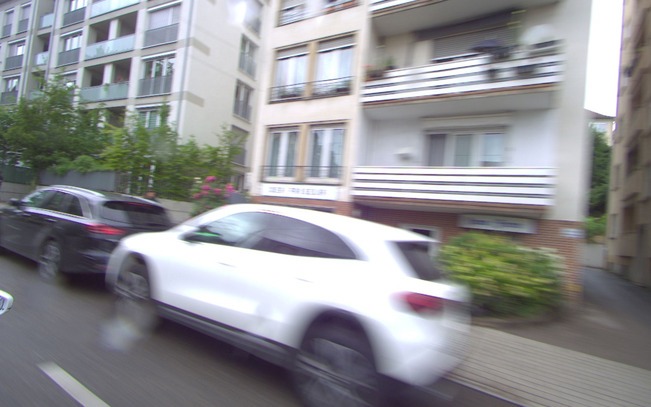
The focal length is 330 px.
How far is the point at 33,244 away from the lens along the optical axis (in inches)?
215

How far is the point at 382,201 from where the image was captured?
9.57m

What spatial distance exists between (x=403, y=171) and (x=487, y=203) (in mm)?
2326

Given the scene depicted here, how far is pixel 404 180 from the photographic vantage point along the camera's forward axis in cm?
934

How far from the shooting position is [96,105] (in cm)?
2126

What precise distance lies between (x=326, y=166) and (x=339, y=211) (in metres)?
1.58

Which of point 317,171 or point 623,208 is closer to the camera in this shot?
point 317,171

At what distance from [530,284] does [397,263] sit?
4845 millimetres

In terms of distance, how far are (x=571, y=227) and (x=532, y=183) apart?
1.64 metres

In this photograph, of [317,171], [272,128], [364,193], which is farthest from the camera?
[272,128]

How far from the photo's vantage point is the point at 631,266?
51.6ft

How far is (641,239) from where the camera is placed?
577 inches

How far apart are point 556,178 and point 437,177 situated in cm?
288

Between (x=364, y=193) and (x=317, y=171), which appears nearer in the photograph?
(x=364, y=193)

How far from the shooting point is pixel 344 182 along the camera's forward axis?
10234mm

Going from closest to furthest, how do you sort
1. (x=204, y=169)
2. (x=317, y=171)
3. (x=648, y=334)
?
1. (x=648, y=334)
2. (x=317, y=171)
3. (x=204, y=169)

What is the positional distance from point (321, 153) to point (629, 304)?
33.4ft

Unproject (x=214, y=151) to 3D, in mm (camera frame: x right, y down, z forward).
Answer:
(-5889, -3091, 17484)

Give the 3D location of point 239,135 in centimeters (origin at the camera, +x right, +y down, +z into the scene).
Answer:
(-463, -393, 1763)

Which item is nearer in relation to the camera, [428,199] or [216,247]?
[216,247]

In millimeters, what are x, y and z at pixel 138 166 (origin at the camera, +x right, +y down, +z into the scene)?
(-8660, -2039, 15400)

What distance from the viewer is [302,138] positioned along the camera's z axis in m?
11.2

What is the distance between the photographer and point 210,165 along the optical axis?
17.6 metres
